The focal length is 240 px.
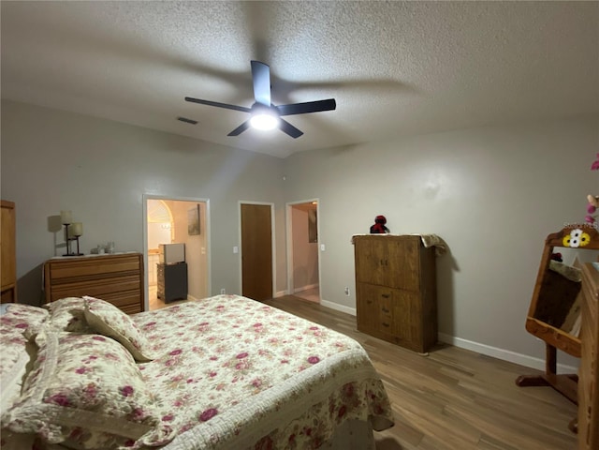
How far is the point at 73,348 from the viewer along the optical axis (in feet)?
3.63

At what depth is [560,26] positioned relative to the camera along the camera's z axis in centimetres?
146

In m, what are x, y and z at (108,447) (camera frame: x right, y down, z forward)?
(-0.65, 0.76, 0.83)

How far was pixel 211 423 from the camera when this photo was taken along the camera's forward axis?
0.97 metres

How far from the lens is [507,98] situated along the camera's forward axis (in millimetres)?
2219

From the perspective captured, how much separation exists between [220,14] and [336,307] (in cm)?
416

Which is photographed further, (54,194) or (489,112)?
(54,194)

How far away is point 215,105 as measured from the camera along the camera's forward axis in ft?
7.00

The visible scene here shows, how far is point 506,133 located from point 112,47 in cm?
379

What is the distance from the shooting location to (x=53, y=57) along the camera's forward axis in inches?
77.8

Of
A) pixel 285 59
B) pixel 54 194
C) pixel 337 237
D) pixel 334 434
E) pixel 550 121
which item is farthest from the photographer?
pixel 337 237

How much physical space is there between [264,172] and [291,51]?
10.5ft

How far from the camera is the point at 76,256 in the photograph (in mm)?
2885

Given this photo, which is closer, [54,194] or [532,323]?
[532,323]

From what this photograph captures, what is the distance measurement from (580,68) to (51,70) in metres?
4.26

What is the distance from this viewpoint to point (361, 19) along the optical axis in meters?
1.54

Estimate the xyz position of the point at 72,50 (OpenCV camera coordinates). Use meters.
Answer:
(-1.75, -1.34, 1.88)

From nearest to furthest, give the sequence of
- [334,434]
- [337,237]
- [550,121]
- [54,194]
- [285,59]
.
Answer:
[334,434]
[285,59]
[550,121]
[54,194]
[337,237]

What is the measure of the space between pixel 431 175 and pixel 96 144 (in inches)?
174

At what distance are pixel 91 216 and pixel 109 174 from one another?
59 centimetres

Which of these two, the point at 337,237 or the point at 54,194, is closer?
the point at 54,194

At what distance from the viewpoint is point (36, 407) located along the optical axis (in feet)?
2.44

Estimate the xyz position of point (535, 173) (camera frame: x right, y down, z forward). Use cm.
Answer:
(244, -53, 252)
